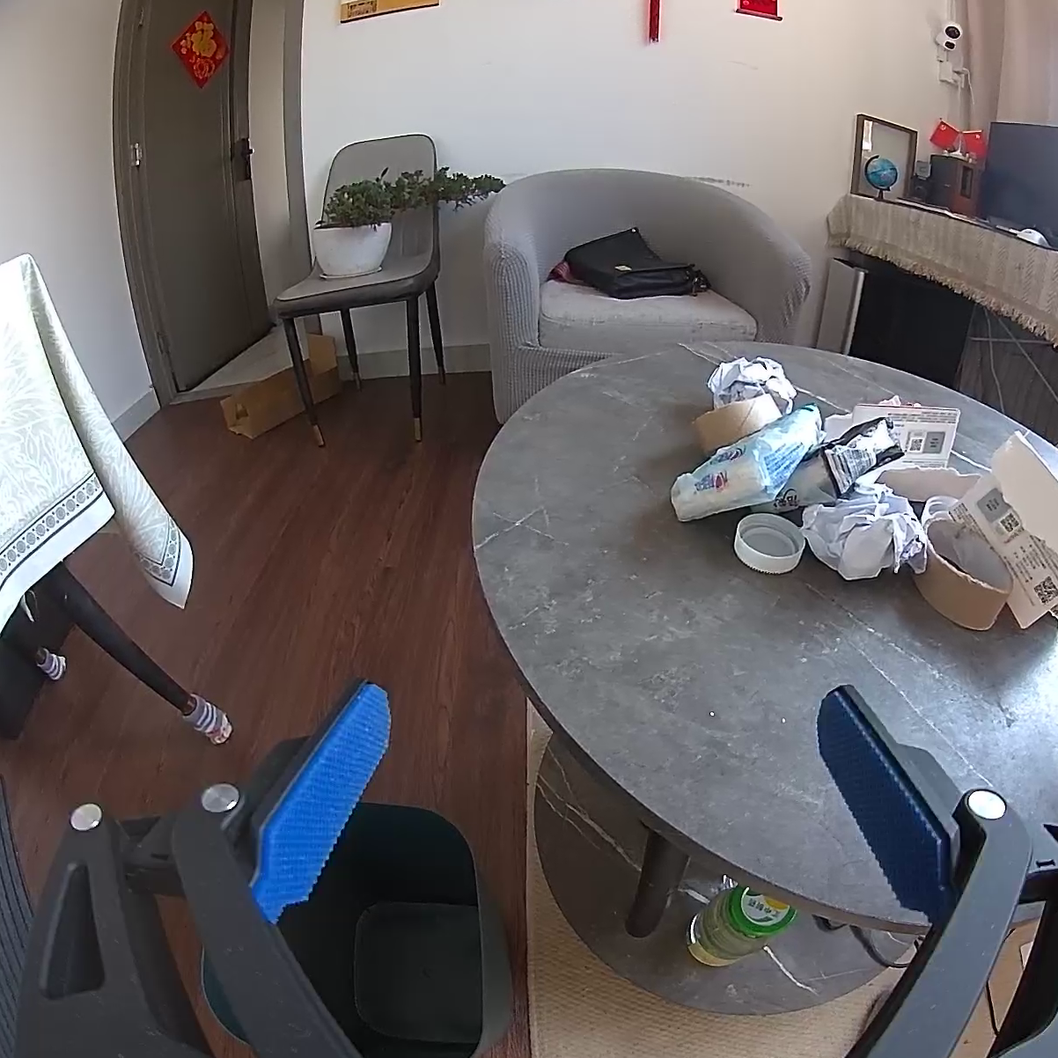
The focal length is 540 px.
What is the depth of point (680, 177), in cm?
132.1
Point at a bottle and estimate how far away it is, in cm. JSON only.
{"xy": [743, 918], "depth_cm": 28.4}
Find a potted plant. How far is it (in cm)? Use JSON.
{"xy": [351, 234], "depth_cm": 109.5}
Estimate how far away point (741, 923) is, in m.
0.283
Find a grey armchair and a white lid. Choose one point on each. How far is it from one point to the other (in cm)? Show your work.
Grey armchair: pixel (547, 330), depth ≈ 105.2 cm
White lid: pixel (767, 540), depth ≈ 23.5 cm
Gap in the image plane ≈ 45.8 cm
Depth gap = 105.2 - 23.5 = 81.7 cm
Distance = sqrt(gap in the image plane^2 + depth gap^2) = sqrt(45.8^2 + 81.7^2) = 93.7 cm
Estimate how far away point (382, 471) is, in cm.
124.8
